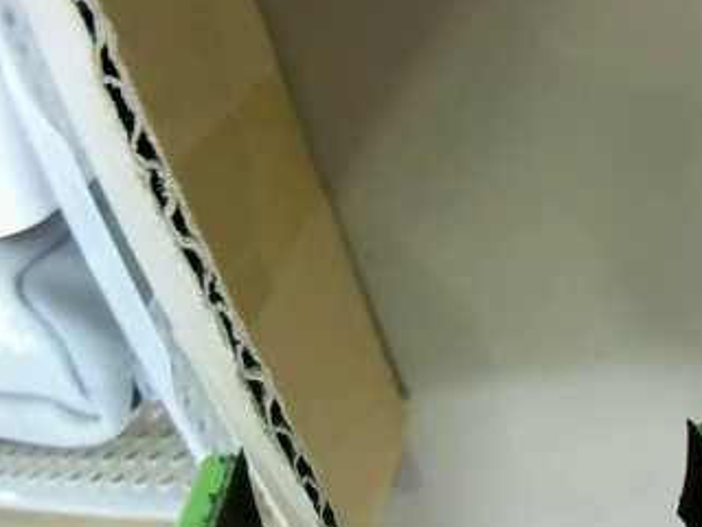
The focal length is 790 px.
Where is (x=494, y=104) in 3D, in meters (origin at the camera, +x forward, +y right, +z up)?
(0.246, 0.045, 0.050)

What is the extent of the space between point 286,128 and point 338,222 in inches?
1.74

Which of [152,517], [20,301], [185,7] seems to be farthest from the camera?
[152,517]

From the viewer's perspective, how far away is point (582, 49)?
227mm

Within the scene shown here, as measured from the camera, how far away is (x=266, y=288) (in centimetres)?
22.6

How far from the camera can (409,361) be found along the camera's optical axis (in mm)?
313

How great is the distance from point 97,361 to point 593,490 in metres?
0.212

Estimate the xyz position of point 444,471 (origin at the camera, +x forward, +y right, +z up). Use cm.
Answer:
(34.3, 4.0, -9.1)

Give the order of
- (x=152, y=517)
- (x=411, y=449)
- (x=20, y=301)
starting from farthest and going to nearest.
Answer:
1. (x=411, y=449)
2. (x=152, y=517)
3. (x=20, y=301)

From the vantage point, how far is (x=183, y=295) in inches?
4.38

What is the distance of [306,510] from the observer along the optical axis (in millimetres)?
124

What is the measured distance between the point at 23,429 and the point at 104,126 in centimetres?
22.0

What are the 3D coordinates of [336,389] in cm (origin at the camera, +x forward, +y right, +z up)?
(26.2, -0.5, -4.1)

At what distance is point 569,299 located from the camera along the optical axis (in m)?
0.276

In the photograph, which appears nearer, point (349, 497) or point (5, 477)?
point (349, 497)

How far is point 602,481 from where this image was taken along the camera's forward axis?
321mm

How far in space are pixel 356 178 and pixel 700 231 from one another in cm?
11.8

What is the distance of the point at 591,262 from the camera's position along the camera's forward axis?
266 millimetres

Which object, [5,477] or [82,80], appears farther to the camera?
[5,477]

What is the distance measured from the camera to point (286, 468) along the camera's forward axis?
0.394ft

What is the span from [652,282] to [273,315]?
5.17 inches

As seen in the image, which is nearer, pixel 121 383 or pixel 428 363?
pixel 121 383

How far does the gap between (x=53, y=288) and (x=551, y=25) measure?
0.571 ft
